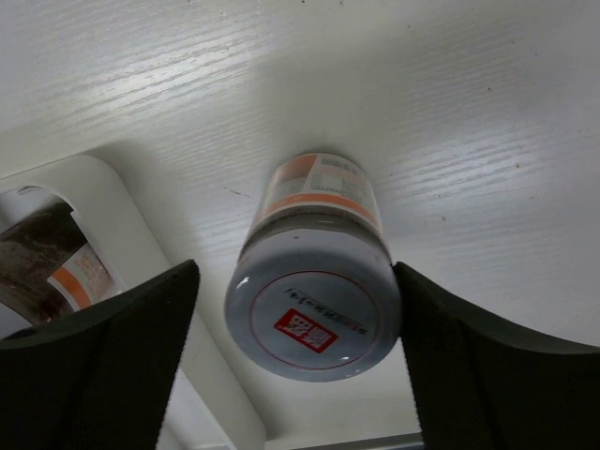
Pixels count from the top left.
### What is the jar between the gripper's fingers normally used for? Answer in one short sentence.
It is normally used for storing things such as food.

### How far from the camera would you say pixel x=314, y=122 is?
0.186 m

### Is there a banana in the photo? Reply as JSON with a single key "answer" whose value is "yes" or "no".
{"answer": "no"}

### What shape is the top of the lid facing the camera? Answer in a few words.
Round, like a circle

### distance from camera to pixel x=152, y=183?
0.206 m

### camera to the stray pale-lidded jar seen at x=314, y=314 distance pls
0.115 m

